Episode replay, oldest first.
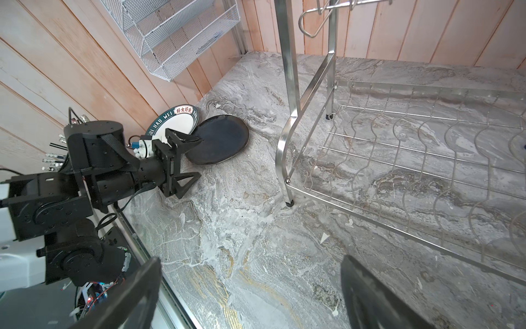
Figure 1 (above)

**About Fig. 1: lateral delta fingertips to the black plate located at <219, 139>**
81 mm to the left

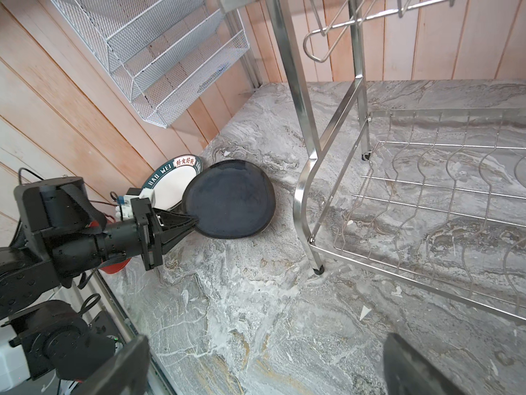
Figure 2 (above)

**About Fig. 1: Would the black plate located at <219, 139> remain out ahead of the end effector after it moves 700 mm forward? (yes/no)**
no

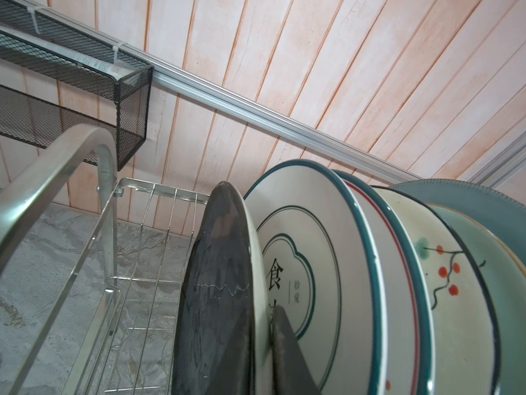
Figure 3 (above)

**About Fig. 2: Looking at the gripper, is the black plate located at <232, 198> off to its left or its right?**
left

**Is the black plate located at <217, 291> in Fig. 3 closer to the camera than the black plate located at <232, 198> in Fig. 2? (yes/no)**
yes

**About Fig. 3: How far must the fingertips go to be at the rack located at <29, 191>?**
117 mm

